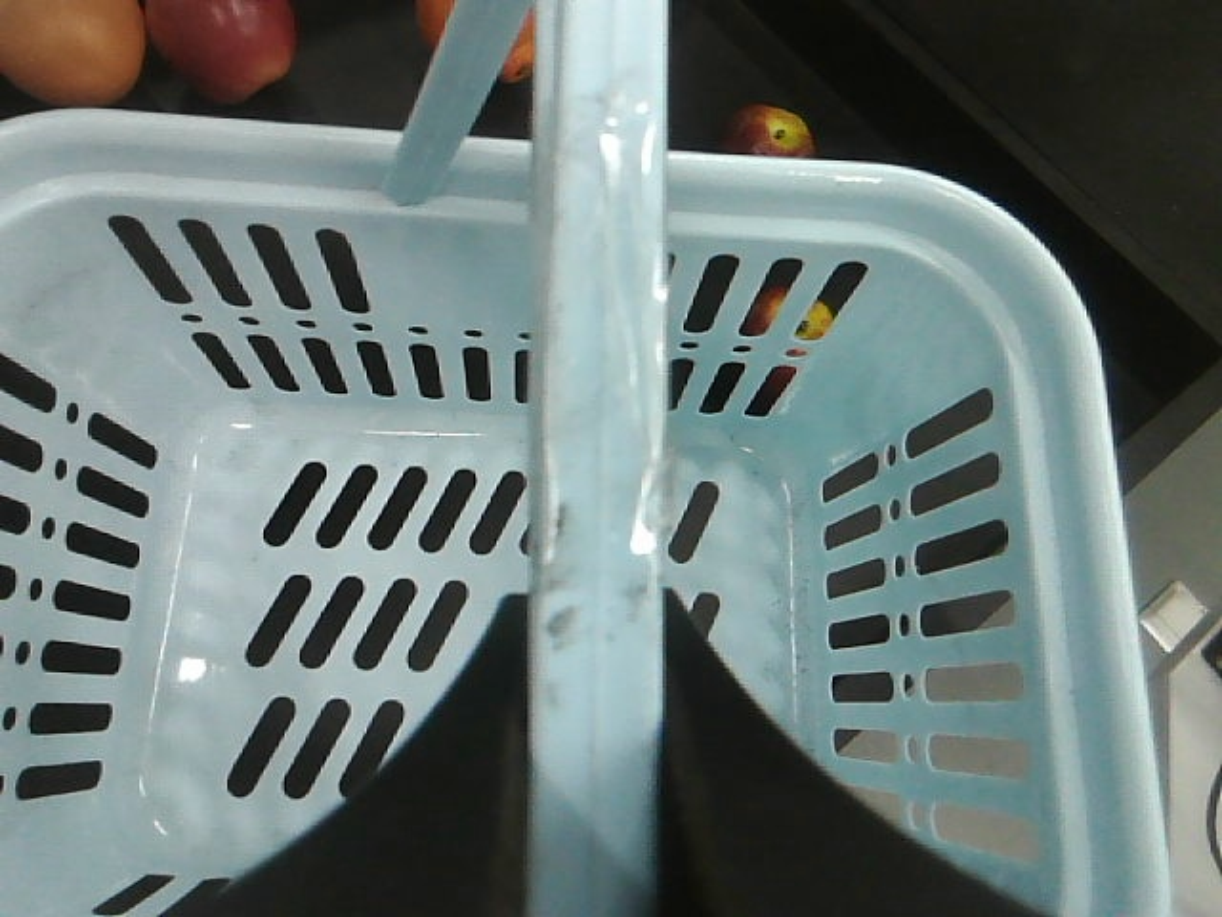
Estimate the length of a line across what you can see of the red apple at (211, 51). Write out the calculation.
Physical span ≈ 8.5 cm
Opposite edges: (159, 51), (294, 51)
Span in the image = 294 - 159 = 135 px
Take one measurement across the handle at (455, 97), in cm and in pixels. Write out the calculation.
Physical span ≈ 1.2 cm
Opposite edges: (422, 83), (480, 108)
Span in the image = √((480 - 422)² + (108 - 83)²) = 63 px
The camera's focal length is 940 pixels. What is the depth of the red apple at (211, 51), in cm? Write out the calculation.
Distance from the camera = focal length · physical span / span in the image = 940 · 8.5 / 135 = 59.2 cm
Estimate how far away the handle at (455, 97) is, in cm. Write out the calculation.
Distance from the camera = focal length · physical span / span in the image = 940 · 1.2 / 63 = 17.9 cm
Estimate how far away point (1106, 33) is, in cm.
68.9
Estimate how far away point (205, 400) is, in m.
0.33
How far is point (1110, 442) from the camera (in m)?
0.21
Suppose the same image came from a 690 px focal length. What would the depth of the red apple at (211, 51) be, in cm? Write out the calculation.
Distance from the camera = focal length · physical span / span in the image = 690 · 8.5 / 135 = 43.4 cm
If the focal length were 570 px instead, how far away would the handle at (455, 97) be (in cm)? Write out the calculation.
Distance from the camera = focal length · physical span / span in the image = 570 · 1.2 / 63 = 10.9 cm
